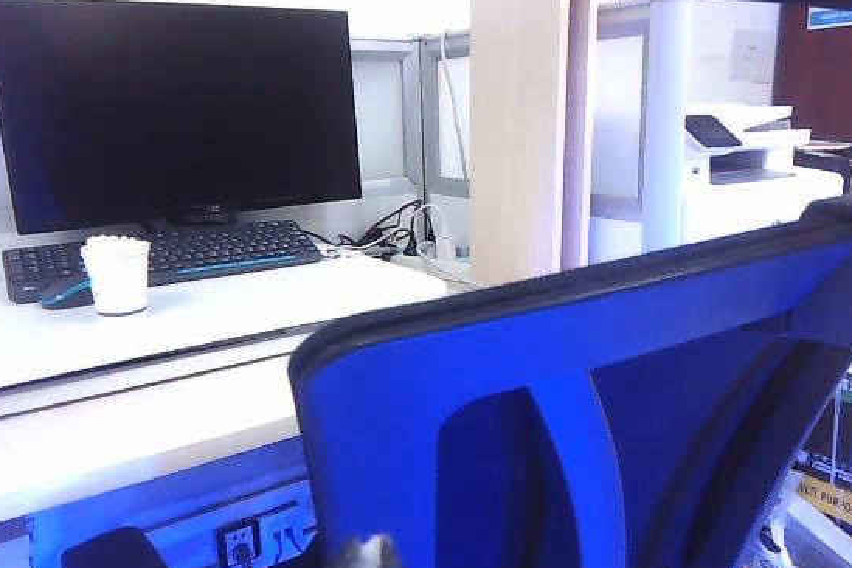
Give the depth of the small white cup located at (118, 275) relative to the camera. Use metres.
0.876m
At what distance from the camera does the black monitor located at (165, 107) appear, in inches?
45.3in
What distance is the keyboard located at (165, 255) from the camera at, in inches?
44.0in
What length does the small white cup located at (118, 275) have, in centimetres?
10.0cm
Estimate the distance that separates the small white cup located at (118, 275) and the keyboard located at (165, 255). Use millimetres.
245mm
